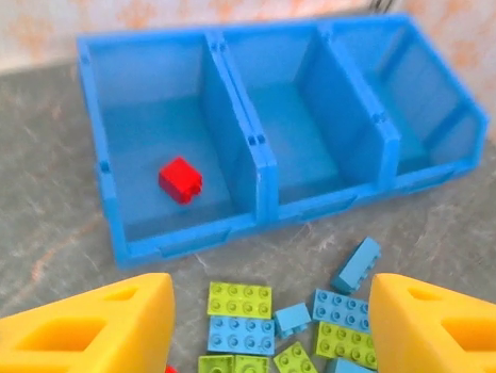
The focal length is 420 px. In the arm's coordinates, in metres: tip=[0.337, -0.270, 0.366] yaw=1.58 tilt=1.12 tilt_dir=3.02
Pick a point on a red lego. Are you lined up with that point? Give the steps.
Red lego: at (179, 178)
Where the gripper would land if it went straight down: below the picture
Error right in the picture ≈ -0.024 m
Error up in the picture ≈ 0.216 m
Picture right, in the arm's axes = (cos(yaw), sin(yaw)) = (cos(1.58), sin(1.58)) = (-0.009, 1.000)
Picture up, in the arm's axes = (-sin(yaw), cos(yaw)) = (-1.000, -0.009)
Move = error right × picture right + error up × picture up = -0.024 × (-0.009, 1.000) + 0.216 × (-1.000, -0.009) = (-0.216, -0.026) m
Target = tip + move = (0.337, -0.270) + (-0.216, -0.026) = (0.121, -0.296) m
Distance to move = √((-0.216)² + (-0.026)²) = 0.218 m
Lined up (within 0.02 m)? 0.218 ≥ 0.02, so no
